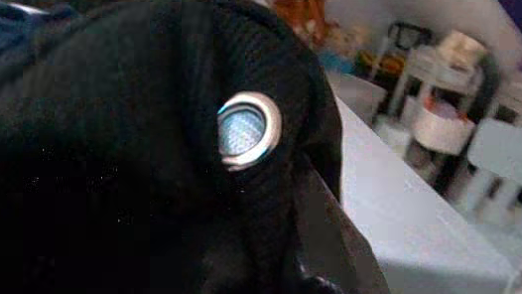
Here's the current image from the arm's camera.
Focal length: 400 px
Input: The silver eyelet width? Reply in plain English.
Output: Best guess: 0.4 in.
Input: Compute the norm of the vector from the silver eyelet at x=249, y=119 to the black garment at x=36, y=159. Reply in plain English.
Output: Looks like 1.3 in.
